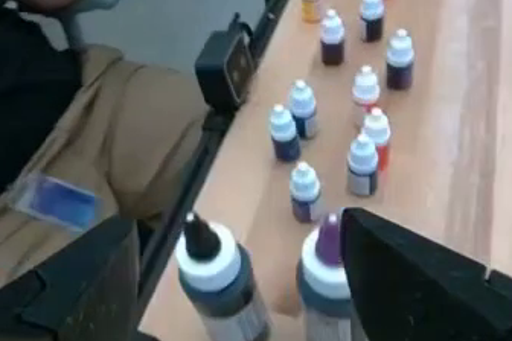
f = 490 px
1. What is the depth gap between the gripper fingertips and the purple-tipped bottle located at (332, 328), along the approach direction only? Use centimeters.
approx. 8 centimeters
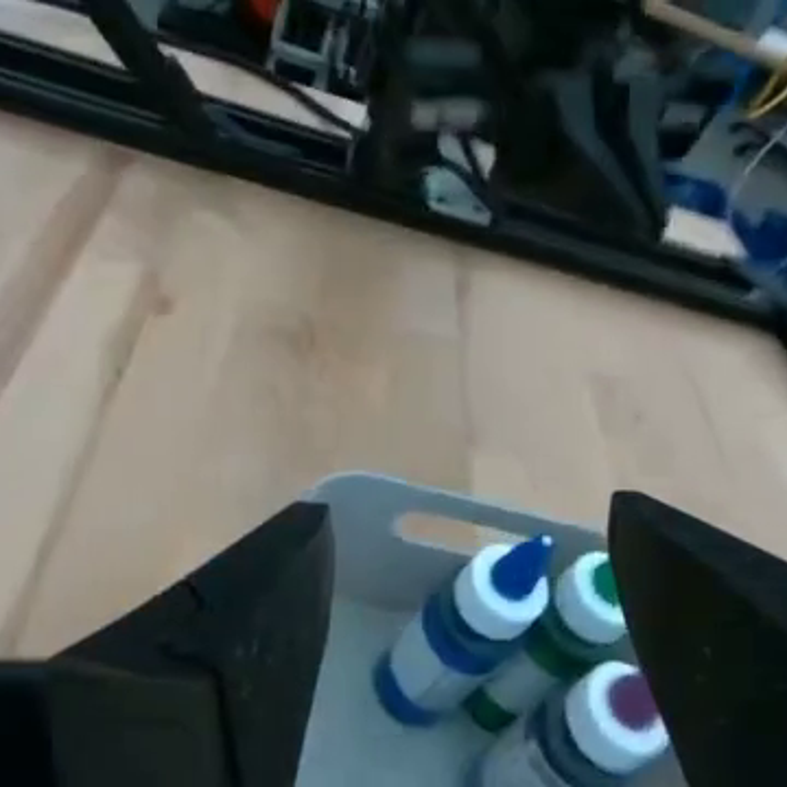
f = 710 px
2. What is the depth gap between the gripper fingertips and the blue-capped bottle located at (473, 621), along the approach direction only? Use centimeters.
approx. 9 centimeters
